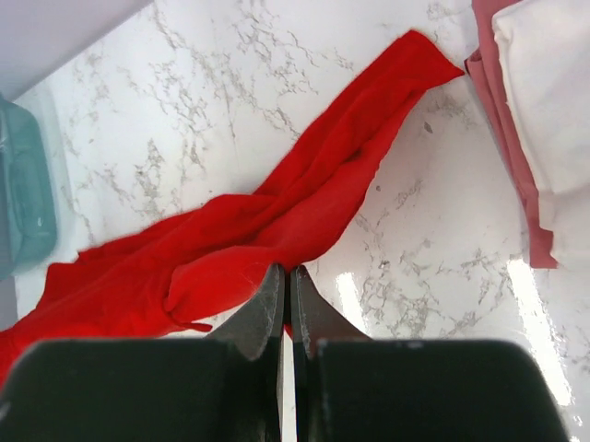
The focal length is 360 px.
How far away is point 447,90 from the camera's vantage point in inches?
14.38

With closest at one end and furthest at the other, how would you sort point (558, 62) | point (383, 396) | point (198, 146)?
point (383, 396)
point (558, 62)
point (198, 146)

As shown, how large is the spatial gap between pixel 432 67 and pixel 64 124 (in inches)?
25.29

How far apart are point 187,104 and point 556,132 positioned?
45.2 cm

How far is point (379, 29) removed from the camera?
0.400 m

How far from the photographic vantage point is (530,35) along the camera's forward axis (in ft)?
0.807

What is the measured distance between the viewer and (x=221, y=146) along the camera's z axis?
0.496 meters

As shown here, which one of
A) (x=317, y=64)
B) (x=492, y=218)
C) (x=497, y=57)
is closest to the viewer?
(x=497, y=57)

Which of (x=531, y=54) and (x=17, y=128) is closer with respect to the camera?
(x=531, y=54)

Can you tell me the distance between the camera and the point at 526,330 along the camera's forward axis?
12.93 inches

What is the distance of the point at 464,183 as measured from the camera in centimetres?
35.6

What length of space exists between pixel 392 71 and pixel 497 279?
0.229m

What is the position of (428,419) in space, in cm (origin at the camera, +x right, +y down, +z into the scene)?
(1.1, 1.6, 3.0)

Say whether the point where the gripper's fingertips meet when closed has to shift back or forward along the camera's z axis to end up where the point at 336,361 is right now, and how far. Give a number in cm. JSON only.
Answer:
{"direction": "back", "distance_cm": 11.6}

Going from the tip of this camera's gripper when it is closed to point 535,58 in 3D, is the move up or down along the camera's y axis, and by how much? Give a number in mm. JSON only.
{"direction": "up", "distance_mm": 134}

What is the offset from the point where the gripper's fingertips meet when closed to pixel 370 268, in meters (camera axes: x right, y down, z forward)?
(0.086, 0.030, 0.248)

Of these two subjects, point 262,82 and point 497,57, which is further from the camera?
point 262,82

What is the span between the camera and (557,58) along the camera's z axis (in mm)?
240

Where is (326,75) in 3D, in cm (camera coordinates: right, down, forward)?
(4.0, -17.5, 42.7)

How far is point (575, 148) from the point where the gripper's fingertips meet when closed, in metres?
0.221

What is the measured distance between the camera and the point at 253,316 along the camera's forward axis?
9.0 cm

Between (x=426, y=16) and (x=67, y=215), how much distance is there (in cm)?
64.9

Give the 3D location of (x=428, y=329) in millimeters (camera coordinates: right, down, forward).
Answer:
(138, 110, 367)

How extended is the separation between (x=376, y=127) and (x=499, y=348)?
13.06 inches

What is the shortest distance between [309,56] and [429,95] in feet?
0.509

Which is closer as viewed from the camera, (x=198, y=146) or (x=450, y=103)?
(x=450, y=103)

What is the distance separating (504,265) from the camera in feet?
1.109
